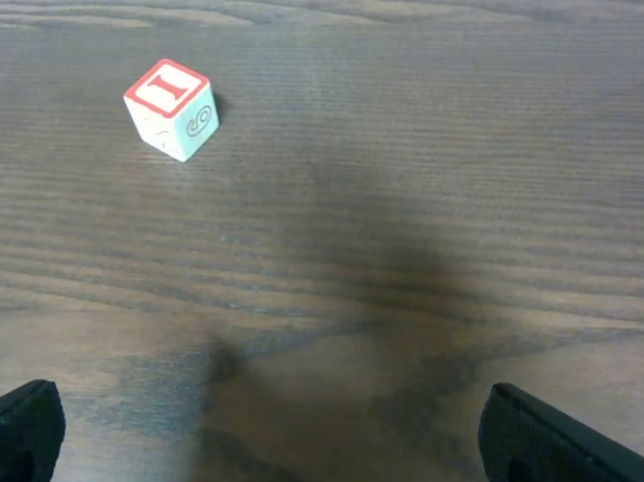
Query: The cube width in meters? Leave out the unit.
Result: 0.041
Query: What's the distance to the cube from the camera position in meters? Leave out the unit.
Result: 0.205
